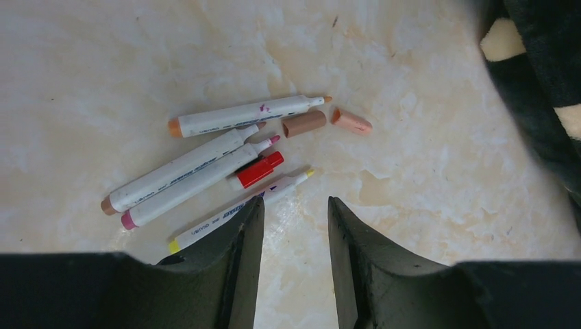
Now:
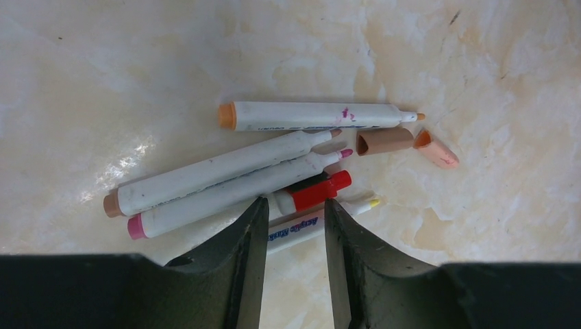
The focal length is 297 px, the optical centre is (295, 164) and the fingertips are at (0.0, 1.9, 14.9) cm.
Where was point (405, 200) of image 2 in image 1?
[340, 167]
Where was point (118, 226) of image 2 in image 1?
[115, 222]
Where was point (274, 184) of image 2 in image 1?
[222, 171]
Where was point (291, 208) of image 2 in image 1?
[240, 187]
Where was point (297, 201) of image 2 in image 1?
[242, 180]
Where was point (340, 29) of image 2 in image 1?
[245, 50]
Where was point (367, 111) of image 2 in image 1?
[280, 103]
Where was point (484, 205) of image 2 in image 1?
[415, 160]
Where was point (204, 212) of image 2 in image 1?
[176, 201]
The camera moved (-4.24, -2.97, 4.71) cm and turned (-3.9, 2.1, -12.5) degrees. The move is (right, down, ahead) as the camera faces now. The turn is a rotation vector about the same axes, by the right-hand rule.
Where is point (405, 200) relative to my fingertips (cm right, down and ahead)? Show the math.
In image 1: (340, 167)
Lens distortion: small
Without the rotation = (340, 167) rotated by (3.9, -2.1, 12.5) degrees = (330, 155)
Parallax in x = 330 − 405 = -75 px
Pixels from centre = 330 − 295 = 35 px
Depth = (focal length × move right − pixels from centre × move ahead) ÷ parallax = (297 × (-4.24) − 35 × 4.71) ÷ (-75) = (-1259.28 − 164.85) ÷ (-75) = -1424.13 ÷ (-75) = 19.0 cm
Right of the camera = (x − centre x) × depth ÷ focal length = (405 − 295) × 19.0 ÷ 297 = 7.0 cm
Down from the camera = (y − centre y) × depth ÷ focal length = (200 − 164) × 19.0 ÷ 297 = 2.3 cm
From the fingertips = (right, down, depth) − fingertips = (7.0, 2.3, 19.0) − (0.0, 1.9, 14.9) = (7.0, 0.4, 4.1) cm
If I closed now, would that point be between the fingertips? no
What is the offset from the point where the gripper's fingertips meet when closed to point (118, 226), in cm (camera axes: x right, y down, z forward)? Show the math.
In image 1: (115, 222)
Lens distortion: small
Without the rotation = (115, 222) rotated by (3.9, -2.1, 12.5) degrees = (95, 161)
Parallax in y = 161 − 226 = -65 px
Pixels from centre = 161 − 164 = -3 px
Depth = (focal length × move down − pixels from centre × move ahead) ÷ parallax = (297 × (-2.97) − (-3) × 4.71) ÷ (-65) = (-882.09 − (-14.13)) ÷ (-65) = -867.96 ÷ (-65) = 13.4 cm
Right of the camera = (x − centre x) × depth ÷ focal length = (118 − 295) × 13.4 ÷ 297 = -8.0 cm
Down from the camera = (y − centre y) × depth ÷ focal length = (226 − 164) × 13.4 ÷ 297 = 2.8 cm
From the fingertips = (right, down, depth) − fingertips = (-8.0, 2.8, 13.4) − (0.0, 1.9, 14.9) = (-8.0, 0.9, -1.5) cm
If I closed now, would that point be between the fingertips? no
